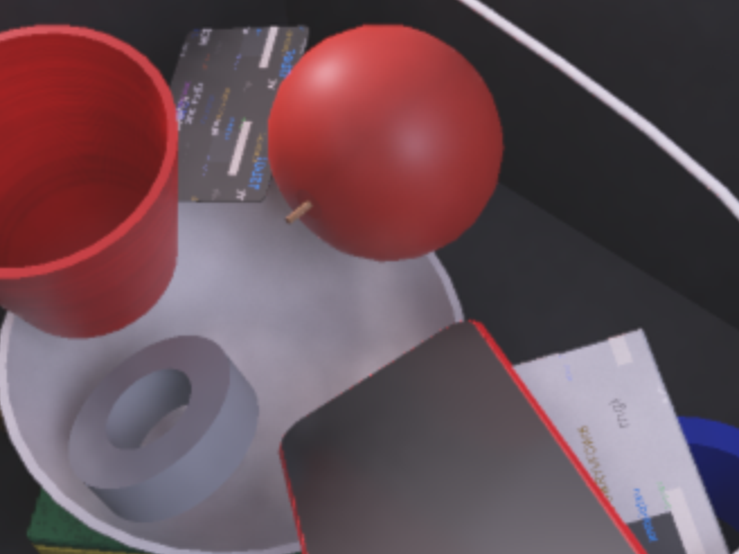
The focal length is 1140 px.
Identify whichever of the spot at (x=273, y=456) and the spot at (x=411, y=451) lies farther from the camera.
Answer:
the spot at (x=273, y=456)
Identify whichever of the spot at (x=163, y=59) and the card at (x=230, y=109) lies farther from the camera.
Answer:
the spot at (x=163, y=59)
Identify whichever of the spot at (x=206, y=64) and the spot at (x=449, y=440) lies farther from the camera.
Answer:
the spot at (x=206, y=64)
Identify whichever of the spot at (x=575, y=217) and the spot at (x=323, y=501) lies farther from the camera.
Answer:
the spot at (x=575, y=217)
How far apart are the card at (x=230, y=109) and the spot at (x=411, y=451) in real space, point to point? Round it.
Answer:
18 cm
